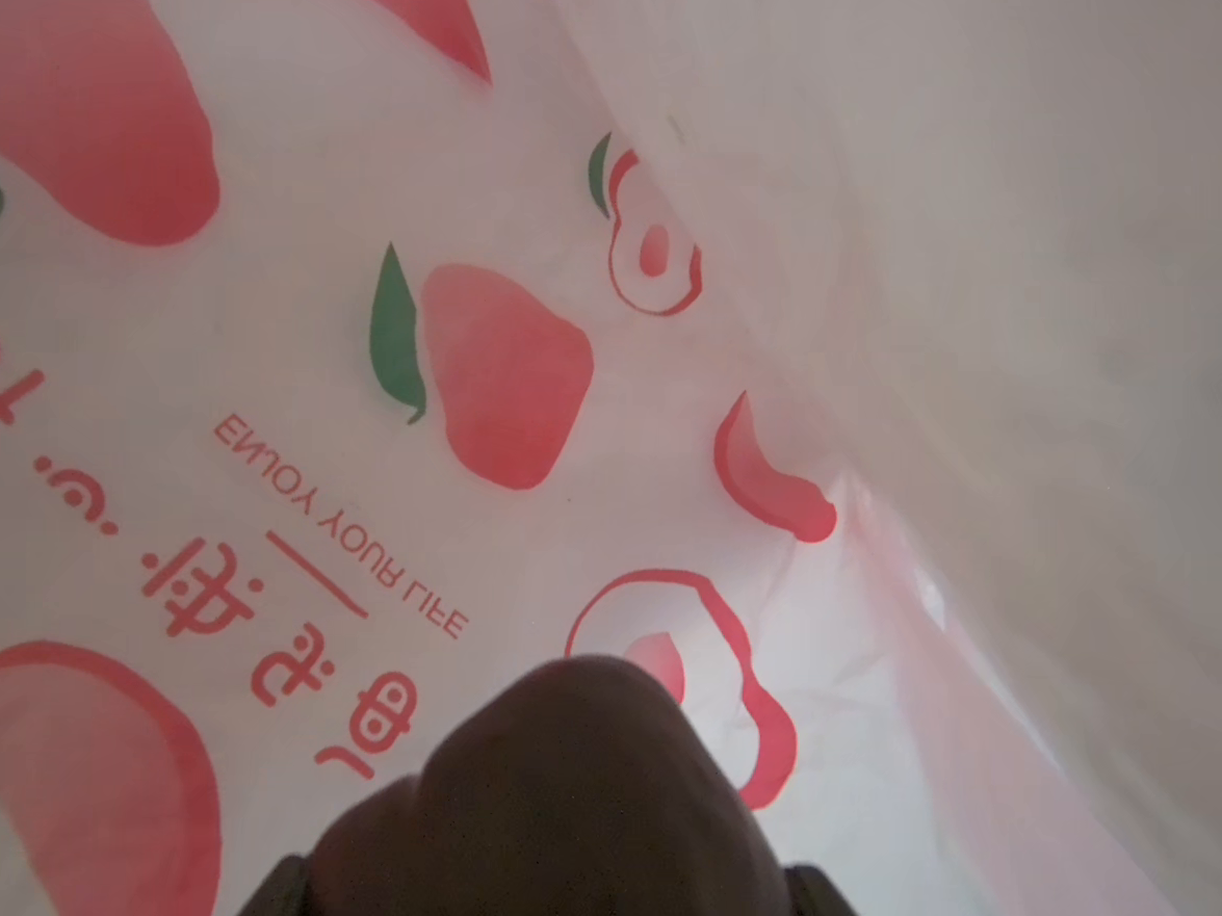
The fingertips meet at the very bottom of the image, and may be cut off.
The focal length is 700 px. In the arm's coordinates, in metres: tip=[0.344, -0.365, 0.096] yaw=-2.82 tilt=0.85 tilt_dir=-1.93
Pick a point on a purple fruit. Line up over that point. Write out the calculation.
Purple fruit: at (548, 858)
Spot straight below the gripper: (549, 912)
Error right in the picture ≈ -0.014 m
Error up in the picture ≈ 0.013 m
Picture right, in the arm's axes = (cos(yaw), sin(yaw)) = (cos(-2.82), sin(-2.82)) = (-0.949, -0.316)
Picture up, in the arm's axes = (-sin(yaw), cos(yaw)) = (0.316, -0.949)
Move = error right × picture right + error up × picture up = -0.014 × (-0.949, -0.316) + 0.013 × (0.316, -0.949) = (0.017, -0.008) m
New position = tip + move = (0.344, -0.365) + (0.017, -0.008) = (0.361, -0.373) m
Length of the move = √(0.017² + (-0.008)²) = 0.019 m
Lined up already (within 0.02 m)? 0.019 < 0.02, so yes
